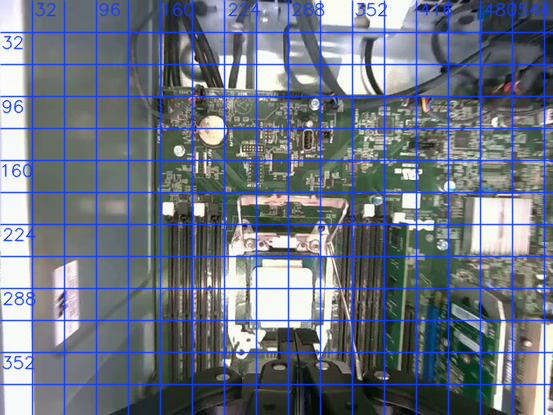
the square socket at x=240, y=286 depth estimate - 250 millimeters.
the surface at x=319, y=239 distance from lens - 249 millimeters.
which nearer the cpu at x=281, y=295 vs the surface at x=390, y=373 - The surface at x=390, y=373.
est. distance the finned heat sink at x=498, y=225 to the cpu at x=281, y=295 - 168 millimeters.
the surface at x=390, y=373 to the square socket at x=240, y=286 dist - 153 millimeters.
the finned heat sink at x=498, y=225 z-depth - 249 millimeters.
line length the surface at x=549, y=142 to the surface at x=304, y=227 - 196 millimeters.
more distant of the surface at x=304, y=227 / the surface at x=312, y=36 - The surface at x=304, y=227.
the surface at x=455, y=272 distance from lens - 260 millimeters.
